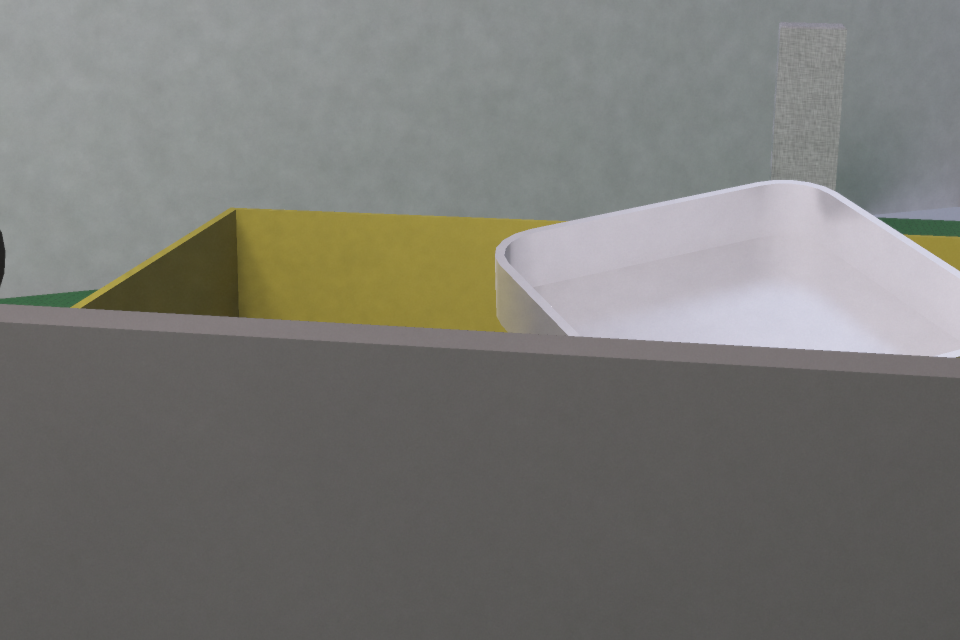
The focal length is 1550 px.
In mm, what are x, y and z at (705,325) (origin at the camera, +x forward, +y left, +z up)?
(895, -130, -3)

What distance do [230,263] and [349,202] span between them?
134.65 inches

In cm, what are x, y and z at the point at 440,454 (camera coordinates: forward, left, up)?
(44.4, 1.1, -3.9)

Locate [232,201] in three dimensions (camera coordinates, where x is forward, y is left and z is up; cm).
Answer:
(434.2, 69.4, 33.2)

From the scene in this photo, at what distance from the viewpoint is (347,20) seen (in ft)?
14.34

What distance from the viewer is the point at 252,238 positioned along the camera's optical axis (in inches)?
43.86

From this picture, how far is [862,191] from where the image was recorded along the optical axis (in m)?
5.37

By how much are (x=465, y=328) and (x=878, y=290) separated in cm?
30.9

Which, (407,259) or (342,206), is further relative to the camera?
(342,206)

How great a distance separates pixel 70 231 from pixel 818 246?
344.1 cm

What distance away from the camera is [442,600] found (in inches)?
17.94

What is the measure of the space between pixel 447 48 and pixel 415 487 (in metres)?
4.17

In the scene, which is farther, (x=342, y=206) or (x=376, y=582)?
(x=342, y=206)

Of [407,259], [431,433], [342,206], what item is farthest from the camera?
[342,206]

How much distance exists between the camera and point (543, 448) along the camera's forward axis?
43.9cm

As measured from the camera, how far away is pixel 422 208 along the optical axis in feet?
15.14

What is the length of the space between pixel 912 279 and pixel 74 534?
1.893ft

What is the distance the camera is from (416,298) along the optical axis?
110.8 centimetres

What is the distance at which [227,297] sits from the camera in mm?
1100

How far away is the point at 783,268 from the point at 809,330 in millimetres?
79

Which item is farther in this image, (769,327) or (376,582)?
(769,327)

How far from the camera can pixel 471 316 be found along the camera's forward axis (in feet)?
3.63

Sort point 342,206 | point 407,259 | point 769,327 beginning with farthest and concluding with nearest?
point 342,206, point 407,259, point 769,327
